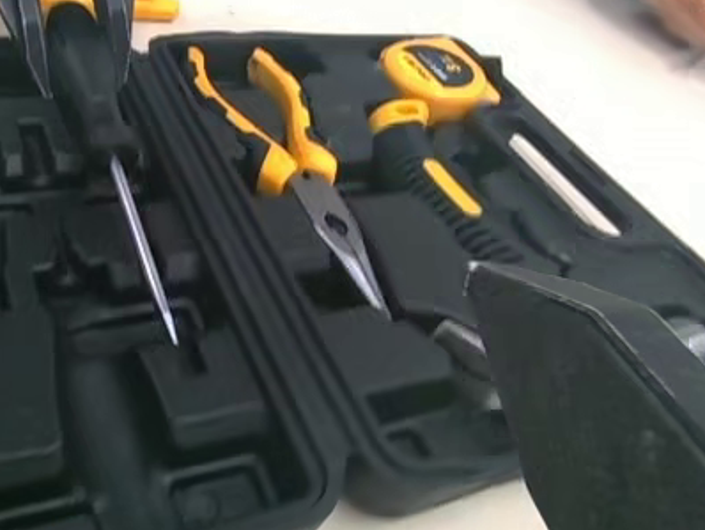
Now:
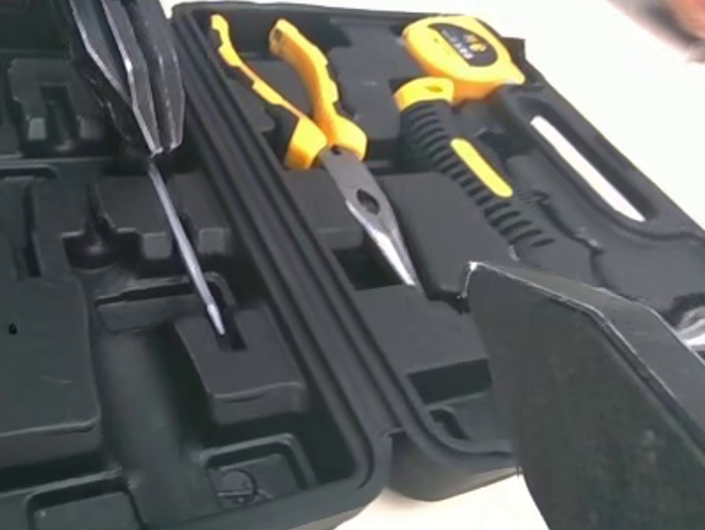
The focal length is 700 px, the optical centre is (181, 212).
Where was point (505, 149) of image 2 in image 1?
[478, 168]
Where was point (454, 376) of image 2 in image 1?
[415, 394]
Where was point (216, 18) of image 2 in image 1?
[193, 50]
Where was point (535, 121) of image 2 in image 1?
[512, 139]
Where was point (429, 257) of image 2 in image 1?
[395, 278]
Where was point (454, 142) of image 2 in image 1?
[426, 163]
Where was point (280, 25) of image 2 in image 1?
[257, 54]
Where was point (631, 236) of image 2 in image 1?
[604, 250]
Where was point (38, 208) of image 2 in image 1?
[11, 242]
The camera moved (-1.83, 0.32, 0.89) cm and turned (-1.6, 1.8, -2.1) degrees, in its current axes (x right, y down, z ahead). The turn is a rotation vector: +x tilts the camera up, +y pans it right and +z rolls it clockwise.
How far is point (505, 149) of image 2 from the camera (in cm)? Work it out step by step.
Same point in image 1: (478, 168)
Lens distortion: small
Without the rotation = (478, 168) rotated by (1.6, -1.8, 2.1) degrees = (455, 159)
Disparity in x = 455 - 505 = -50 px
Pixels from centre = 455 - 181 = 274 px
Depth = (focal length * move right - pixels from centre * move ahead) / disparity = (700 * (-1.83) - 274 * 0.89) / (-50) = (-1281 - 243.86) / (-50) = -1524.86 / (-50) = 30.5 cm
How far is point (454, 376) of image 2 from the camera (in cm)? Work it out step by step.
Same point in image 1: (415, 394)
Lens distortion: small
Without the rotation = (415, 394) rotated by (1.6, -1.8, 2.1) degrees = (383, 380)
Disparity in x = 383 - 454 = -71 px
Pixels from centre = 383 - 181 = 202 px
Depth = (focal length * move right - pixels from centre * move ahead) / disparity = (700 * (-1.83) - 202 * 0.89) / (-71) = (-1281 - 179.78) / (-71) = -1460.78 / (-71) = 20.6 cm
